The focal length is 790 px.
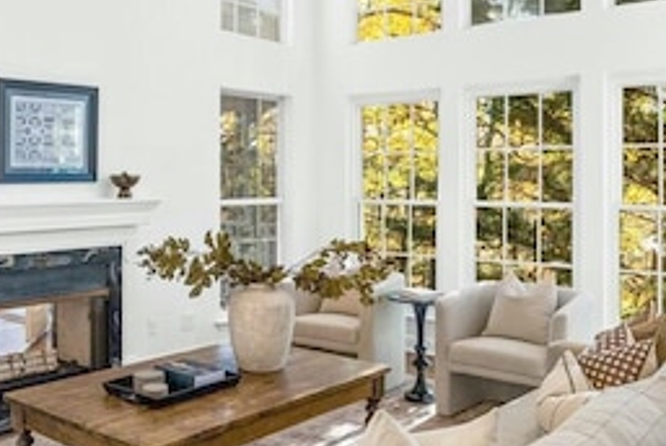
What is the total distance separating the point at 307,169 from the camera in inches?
261

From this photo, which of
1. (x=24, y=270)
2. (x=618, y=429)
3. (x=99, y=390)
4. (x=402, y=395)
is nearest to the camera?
(x=618, y=429)

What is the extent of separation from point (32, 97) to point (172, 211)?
1.34 metres

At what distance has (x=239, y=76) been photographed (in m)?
5.93

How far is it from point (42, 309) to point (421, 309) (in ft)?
7.72

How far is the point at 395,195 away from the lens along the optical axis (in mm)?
6353

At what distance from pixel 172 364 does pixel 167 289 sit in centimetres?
191

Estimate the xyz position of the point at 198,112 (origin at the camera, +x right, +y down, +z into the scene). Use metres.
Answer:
(-0.99, -0.80, 5.60)

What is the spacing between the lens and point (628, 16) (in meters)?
5.17

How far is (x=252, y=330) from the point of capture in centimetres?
355

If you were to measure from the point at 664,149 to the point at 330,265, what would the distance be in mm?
2408

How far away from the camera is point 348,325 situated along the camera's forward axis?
502 centimetres

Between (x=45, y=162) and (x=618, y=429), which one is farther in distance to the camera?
(x=45, y=162)

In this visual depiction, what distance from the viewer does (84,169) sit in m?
4.78

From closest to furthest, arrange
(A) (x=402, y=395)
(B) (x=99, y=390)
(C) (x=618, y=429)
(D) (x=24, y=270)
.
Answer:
(C) (x=618, y=429)
(B) (x=99, y=390)
(D) (x=24, y=270)
(A) (x=402, y=395)

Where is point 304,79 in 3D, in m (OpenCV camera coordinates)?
(-0.26, -1.21, 6.55)

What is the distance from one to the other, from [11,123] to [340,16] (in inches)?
121

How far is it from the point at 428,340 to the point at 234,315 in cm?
284

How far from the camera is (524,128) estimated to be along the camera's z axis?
572cm

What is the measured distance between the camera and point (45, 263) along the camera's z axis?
4.45 m

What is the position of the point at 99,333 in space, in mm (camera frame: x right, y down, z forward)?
(-1476, 685, 4868)

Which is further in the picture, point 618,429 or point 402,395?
point 402,395

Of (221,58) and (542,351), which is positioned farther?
(221,58)
